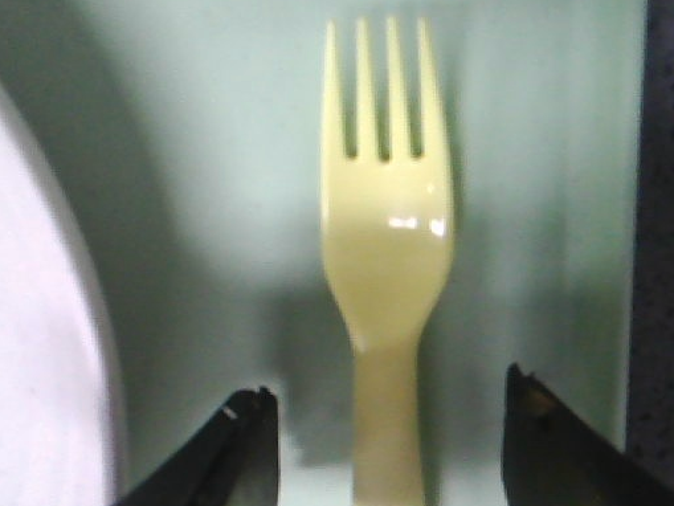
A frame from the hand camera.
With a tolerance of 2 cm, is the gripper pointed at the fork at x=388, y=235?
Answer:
no
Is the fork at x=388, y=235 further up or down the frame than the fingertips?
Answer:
up
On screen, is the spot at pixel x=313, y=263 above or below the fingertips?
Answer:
above
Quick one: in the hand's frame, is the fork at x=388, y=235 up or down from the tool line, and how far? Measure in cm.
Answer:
up 3.2 cm
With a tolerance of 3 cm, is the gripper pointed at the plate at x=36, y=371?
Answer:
no
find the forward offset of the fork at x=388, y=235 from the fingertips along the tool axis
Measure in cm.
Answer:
1.7 cm
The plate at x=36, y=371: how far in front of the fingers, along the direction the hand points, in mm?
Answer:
12 mm
